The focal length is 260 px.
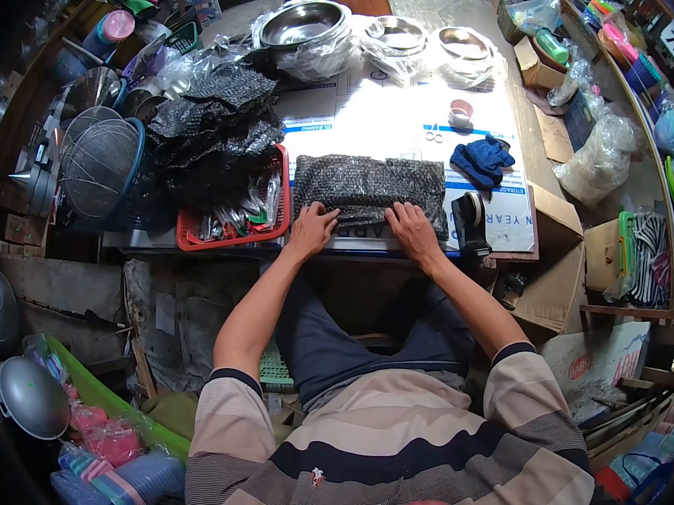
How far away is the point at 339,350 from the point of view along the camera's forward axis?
1.715ft

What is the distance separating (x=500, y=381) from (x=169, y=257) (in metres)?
1.518

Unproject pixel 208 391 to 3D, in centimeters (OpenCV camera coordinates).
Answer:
(-17.2, 18.4, 27.7)

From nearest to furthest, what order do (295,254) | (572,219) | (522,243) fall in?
(295,254) < (522,243) < (572,219)

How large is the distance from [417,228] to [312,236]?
8.65 inches

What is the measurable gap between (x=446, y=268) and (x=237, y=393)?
1.361ft

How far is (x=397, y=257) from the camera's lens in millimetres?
644

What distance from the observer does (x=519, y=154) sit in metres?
0.605

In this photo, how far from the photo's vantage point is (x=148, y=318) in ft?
4.215

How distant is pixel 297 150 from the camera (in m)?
0.703

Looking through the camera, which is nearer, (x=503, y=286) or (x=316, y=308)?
(x=316, y=308)

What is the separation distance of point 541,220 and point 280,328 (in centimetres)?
92.6

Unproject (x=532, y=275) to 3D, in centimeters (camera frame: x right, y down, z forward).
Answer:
(84.8, 10.6, 89.4)

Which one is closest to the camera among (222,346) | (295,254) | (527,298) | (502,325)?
(502,325)

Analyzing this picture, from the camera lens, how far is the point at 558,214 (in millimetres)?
672

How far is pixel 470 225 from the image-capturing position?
55.3cm

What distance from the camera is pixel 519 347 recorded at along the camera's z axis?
0.297 meters

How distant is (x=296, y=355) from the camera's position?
0.537 metres

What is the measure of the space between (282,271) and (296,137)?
45.5 cm

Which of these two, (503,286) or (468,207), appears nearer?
(468,207)

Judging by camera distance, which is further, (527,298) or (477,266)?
(527,298)

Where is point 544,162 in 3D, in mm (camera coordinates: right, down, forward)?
(1195, -518, 1081)

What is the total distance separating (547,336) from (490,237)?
530 millimetres
